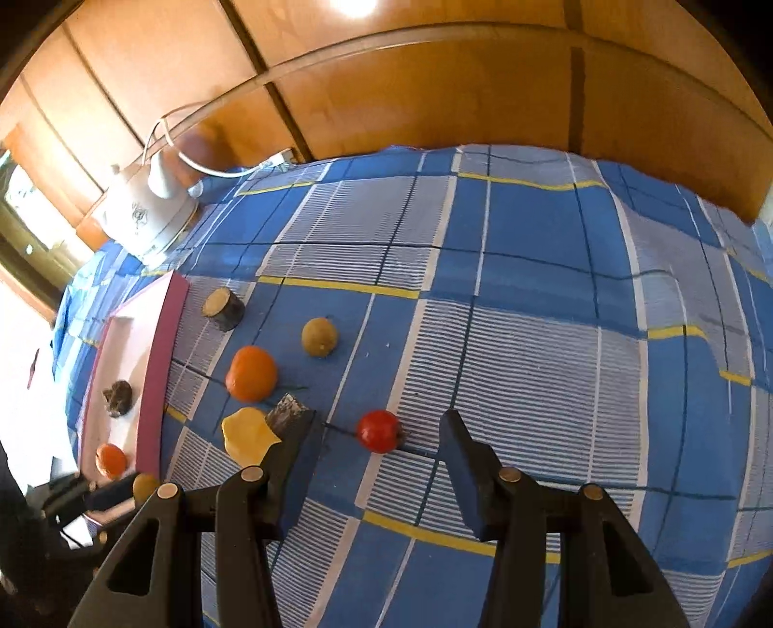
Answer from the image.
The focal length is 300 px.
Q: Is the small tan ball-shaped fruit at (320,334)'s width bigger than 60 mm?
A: nope
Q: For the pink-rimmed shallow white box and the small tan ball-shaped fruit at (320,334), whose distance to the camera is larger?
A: pink-rimmed shallow white box
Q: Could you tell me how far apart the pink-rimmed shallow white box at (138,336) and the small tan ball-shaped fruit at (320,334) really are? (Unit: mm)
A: 298
